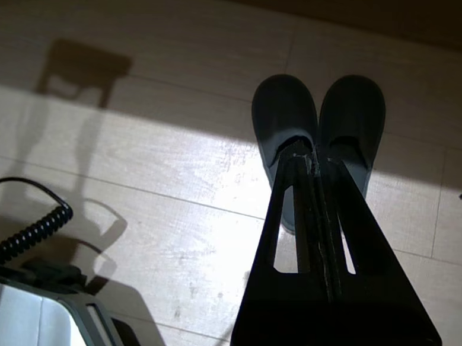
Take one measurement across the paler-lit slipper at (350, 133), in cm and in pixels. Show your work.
True span ≈ 10.5 cm
Edges: (319, 124), (379, 141)
Span in the image = √((379 - 319)² + (141 - 124)²) = 62 px
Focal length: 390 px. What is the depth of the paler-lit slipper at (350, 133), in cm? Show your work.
Depth = focal length · true span / span in the image = 390 · 10.5 / 62 = 66.0 cm
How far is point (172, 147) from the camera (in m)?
0.657
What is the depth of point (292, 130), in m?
0.588
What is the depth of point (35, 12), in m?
0.708
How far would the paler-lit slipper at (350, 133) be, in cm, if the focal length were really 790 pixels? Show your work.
Depth = focal length · true span / span in the image = 790 · 10.5 / 62 = 133.8 cm
